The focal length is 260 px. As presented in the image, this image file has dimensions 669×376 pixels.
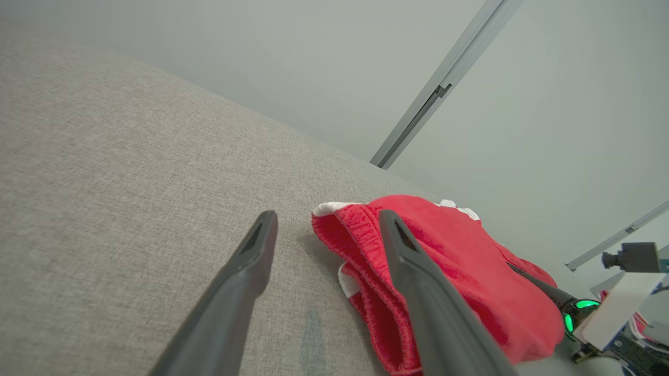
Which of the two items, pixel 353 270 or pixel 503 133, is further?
pixel 503 133

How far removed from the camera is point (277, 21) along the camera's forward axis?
487 mm

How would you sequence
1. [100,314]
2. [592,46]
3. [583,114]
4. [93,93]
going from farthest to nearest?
[583,114], [592,46], [93,93], [100,314]

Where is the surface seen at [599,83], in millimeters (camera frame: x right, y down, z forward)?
(668, -294, 608)

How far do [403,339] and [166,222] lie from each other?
14.7 cm

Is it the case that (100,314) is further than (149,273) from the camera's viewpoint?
No

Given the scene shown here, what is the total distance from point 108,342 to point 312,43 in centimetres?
56.7

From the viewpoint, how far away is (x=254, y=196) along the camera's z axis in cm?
19.6

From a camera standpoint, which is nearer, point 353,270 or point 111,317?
point 111,317

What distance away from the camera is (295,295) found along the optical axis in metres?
0.152

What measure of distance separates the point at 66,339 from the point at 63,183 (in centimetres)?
8.7

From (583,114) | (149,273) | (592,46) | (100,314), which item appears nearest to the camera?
(100,314)

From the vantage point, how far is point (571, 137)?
0.699 meters

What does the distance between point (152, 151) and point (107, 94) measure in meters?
0.081

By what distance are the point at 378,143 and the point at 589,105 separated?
1.859ft

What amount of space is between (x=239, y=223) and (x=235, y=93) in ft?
1.623

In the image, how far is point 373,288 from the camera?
0.486ft

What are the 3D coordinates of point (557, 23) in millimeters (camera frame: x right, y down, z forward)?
(486, -387, 526)

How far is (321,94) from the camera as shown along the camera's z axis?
0.584 meters

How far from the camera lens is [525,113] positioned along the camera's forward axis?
0.654 meters

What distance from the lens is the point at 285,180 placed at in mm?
230

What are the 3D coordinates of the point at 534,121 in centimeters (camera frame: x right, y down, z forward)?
(53.3, -21.1, 66.7)

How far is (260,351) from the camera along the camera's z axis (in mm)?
123
